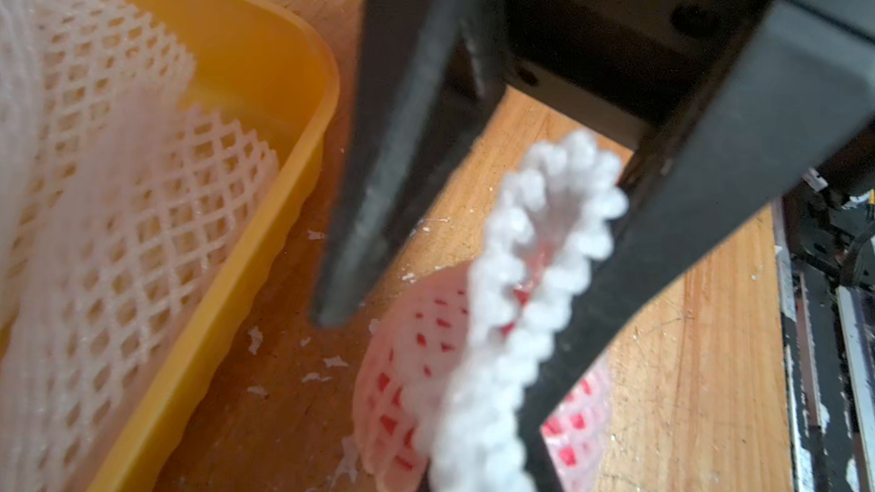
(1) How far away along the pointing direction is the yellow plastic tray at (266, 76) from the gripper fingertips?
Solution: Close to 160 mm.
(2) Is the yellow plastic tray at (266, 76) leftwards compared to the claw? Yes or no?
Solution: yes
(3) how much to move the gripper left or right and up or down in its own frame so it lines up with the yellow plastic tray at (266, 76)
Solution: Shift 118 mm left and 42 mm up.
